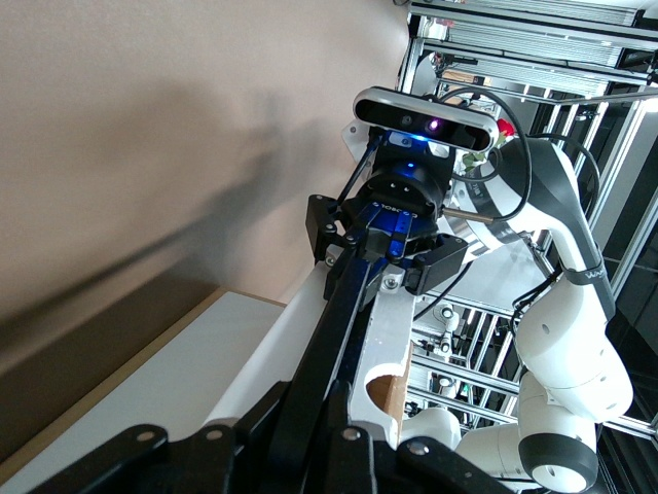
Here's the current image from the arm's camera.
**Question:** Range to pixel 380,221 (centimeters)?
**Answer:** approx. 29.7 cm

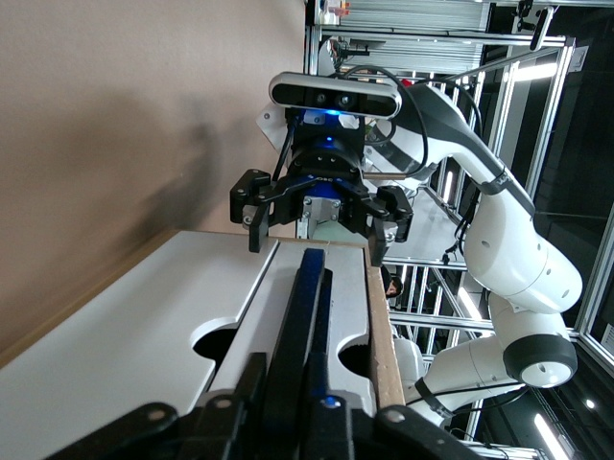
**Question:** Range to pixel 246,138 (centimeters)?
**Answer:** approx. 64.7 cm

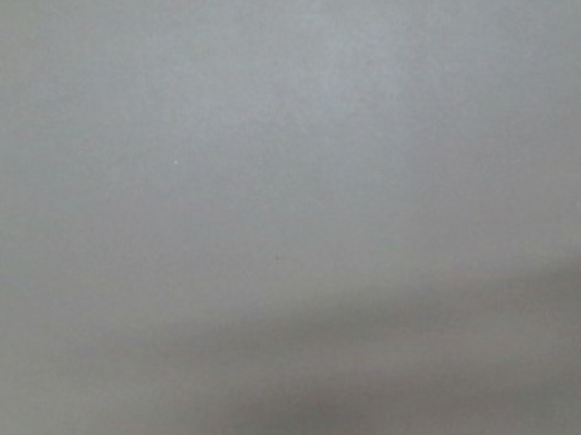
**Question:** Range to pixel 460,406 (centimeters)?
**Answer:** approx. 57.4 cm

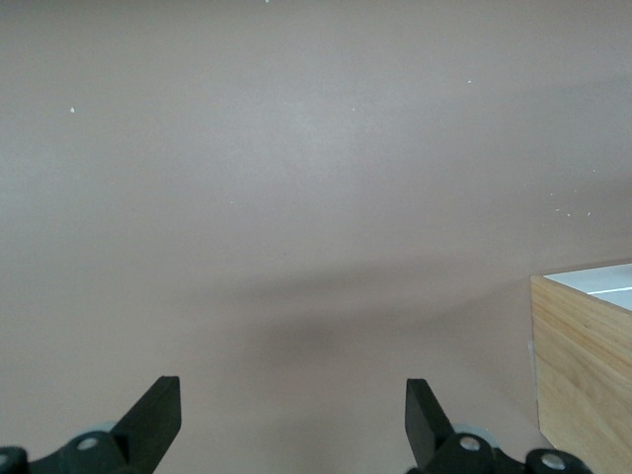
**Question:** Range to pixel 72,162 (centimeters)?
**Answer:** approx. 55.9 cm

